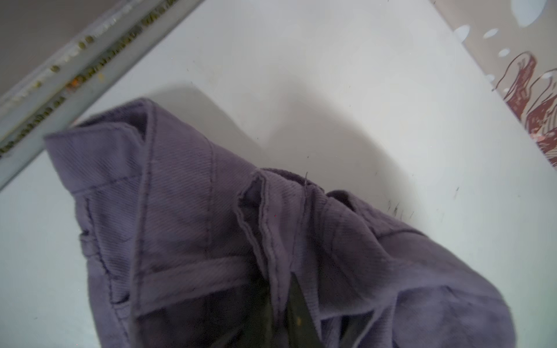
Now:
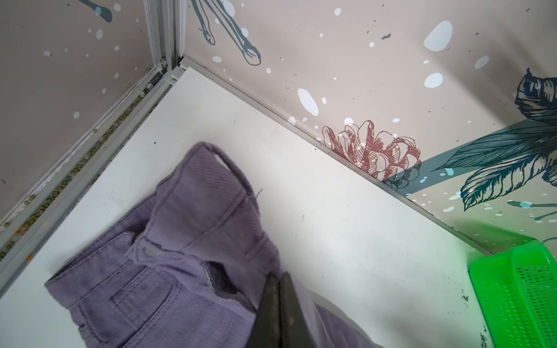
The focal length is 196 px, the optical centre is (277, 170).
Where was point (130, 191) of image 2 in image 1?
[225, 61]
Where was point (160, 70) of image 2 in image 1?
out of view
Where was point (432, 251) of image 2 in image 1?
out of view
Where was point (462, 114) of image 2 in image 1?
out of view
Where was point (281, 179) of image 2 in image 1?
[438, 120]
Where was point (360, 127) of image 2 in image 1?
out of view
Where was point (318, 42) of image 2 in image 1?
out of view
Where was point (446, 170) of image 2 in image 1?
out of view
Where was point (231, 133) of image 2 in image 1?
[381, 18]
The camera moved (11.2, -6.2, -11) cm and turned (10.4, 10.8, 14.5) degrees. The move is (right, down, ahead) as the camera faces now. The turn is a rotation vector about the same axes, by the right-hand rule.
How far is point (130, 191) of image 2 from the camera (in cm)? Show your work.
Match in image 1: (225, 61)
Lens distortion: small, but non-square pixels can throw off triangulation
Depth ~ 25.7 cm
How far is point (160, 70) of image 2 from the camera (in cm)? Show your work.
Match in image 1: out of view, so can't triangulate
Depth ~ 37.4 cm
